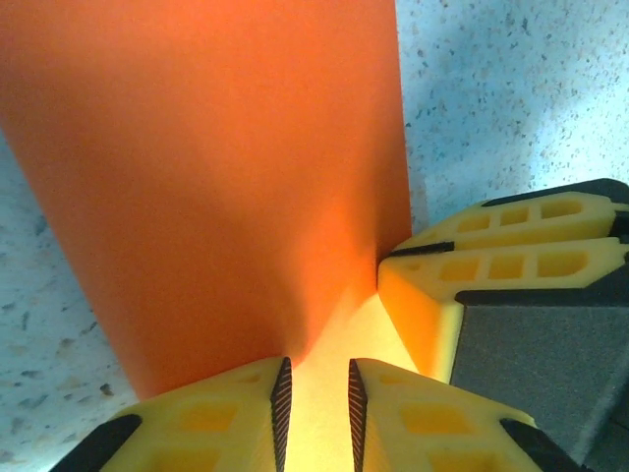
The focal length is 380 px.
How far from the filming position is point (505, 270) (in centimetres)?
9.7

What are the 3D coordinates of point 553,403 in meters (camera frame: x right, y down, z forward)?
(0.055, 0.039, 0.087)

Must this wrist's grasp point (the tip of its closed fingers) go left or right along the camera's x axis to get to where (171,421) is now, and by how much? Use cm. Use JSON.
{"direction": "left", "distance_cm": 2.4}

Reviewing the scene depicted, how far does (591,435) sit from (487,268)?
4.4 centimetres

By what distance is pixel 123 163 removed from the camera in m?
0.071

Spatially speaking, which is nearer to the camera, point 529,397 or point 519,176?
point 529,397

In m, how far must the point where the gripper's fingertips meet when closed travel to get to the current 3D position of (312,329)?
0.020

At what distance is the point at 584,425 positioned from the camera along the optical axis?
8.6 centimetres

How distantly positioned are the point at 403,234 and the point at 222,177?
0.067m

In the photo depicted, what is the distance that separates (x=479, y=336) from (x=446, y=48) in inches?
3.38

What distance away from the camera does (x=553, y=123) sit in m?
0.169

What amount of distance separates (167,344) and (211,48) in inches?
2.51

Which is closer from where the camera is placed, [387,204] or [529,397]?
[529,397]

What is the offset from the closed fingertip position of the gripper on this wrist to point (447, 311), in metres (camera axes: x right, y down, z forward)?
(0.030, -0.017, -0.004)

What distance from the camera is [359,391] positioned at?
0.076m

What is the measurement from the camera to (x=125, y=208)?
0.073 metres

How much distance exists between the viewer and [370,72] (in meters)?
0.101

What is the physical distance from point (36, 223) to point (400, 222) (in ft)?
0.316

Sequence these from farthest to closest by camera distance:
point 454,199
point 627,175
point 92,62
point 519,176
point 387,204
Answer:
1. point 627,175
2. point 519,176
3. point 454,199
4. point 387,204
5. point 92,62

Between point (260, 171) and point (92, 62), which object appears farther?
point (260, 171)

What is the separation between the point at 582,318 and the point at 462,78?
8.5 cm

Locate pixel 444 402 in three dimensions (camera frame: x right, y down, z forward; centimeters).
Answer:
(2.3, 3.0, 6.8)

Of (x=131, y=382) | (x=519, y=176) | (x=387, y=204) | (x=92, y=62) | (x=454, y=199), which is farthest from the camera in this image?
(x=519, y=176)

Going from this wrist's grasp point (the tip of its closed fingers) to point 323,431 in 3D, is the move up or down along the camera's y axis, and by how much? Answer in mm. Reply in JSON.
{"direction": "down", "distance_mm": 30}

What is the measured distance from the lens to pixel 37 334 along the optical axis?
0.073 metres

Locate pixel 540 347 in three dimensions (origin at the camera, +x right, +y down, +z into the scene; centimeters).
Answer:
(4.9, 2.4, 8.2)

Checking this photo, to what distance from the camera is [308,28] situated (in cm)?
8.7
